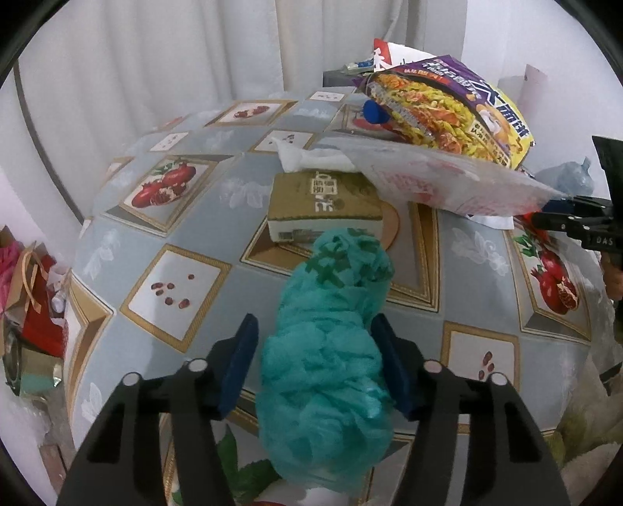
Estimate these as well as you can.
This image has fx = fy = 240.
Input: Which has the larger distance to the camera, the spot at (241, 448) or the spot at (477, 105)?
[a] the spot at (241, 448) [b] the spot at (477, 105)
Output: [b]
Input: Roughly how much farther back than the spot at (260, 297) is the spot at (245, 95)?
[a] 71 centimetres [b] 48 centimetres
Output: [a]
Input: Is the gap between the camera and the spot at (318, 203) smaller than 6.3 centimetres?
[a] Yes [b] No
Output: [b]
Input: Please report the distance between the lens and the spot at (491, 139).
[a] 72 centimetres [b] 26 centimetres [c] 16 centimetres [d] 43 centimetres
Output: [c]
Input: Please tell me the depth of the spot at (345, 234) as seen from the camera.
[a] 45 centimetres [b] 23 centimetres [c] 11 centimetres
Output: [c]
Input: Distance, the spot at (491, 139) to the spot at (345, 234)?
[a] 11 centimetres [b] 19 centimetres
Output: [b]
